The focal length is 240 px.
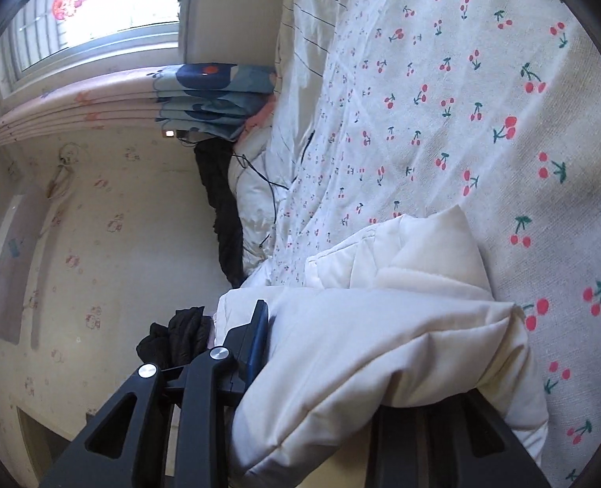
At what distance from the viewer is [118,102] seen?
0.65 meters

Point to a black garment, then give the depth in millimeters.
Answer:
[175,337], 669 millimeters

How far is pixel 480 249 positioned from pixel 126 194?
1.55m

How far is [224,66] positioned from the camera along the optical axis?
0.68 m

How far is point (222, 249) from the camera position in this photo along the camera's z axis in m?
0.96

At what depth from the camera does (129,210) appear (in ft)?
3.64

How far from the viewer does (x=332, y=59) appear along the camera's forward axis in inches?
12.14

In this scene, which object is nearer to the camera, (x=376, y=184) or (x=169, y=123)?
(x=376, y=184)

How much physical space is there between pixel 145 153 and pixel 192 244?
627mm

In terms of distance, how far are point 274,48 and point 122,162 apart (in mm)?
1130

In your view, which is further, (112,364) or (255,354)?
(112,364)

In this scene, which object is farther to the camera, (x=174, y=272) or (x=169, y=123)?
(x=174, y=272)

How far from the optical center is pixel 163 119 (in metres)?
0.80

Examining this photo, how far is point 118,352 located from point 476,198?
1.27m

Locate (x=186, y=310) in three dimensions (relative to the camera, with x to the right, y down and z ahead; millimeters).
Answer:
(-381, 222, 730)

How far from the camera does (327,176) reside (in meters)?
0.36

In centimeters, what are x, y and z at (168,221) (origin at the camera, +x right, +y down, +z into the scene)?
(-70.0, -12.3, 115.3)

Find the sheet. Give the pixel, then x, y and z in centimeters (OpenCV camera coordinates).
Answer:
(454,108), at (8.5, -7.5, 9.9)

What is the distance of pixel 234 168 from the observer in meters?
0.88
